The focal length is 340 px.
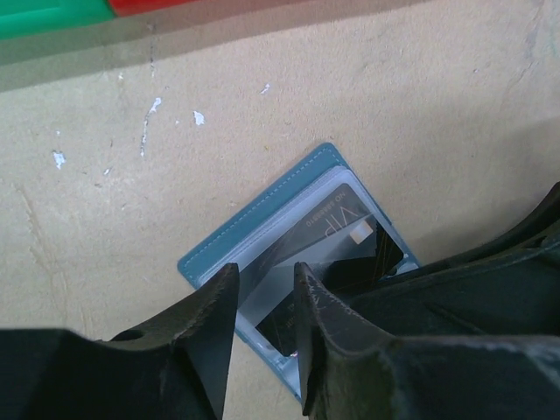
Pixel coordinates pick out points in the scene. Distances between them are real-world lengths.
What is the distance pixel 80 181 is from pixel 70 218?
0.02 m

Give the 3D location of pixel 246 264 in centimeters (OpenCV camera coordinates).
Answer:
(-2.0, 2.8, 18.3)

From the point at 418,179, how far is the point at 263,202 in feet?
0.29

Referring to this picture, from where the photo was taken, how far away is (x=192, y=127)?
0.17 m

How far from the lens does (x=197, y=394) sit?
6.8 cm

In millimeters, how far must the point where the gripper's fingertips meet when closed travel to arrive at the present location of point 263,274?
37

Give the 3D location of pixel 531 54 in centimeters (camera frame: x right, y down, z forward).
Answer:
(13.9, -8.9, 18.9)

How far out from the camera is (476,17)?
0.598 ft

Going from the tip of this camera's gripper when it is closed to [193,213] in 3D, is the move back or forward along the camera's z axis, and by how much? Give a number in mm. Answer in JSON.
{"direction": "forward", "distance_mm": 30}

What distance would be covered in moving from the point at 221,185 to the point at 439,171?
12.2cm

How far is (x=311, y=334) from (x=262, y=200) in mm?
112

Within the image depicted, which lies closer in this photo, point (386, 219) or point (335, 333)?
point (335, 333)

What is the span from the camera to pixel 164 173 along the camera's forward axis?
0.17m

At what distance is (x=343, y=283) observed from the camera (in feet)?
0.62

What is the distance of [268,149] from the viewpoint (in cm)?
17.8

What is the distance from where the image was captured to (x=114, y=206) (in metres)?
0.17

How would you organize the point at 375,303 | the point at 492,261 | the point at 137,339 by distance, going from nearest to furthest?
1. the point at 137,339
2. the point at 492,261
3. the point at 375,303

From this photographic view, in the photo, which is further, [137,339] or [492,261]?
[492,261]

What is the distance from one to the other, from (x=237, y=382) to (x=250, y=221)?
94 mm

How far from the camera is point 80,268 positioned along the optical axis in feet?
0.57

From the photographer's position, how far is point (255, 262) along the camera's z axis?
7.23 inches

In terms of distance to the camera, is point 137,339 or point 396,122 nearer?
point 137,339

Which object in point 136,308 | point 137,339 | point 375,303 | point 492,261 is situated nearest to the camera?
point 137,339

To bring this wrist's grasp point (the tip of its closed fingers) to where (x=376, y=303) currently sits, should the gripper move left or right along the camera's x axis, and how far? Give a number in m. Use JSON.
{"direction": "right", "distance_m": 0.050}

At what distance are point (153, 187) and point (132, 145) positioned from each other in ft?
0.08

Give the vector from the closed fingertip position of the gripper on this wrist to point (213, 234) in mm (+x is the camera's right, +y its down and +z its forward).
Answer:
(-29, -14, 32)

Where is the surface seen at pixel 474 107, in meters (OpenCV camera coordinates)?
(0.107, -0.059, 0.189)
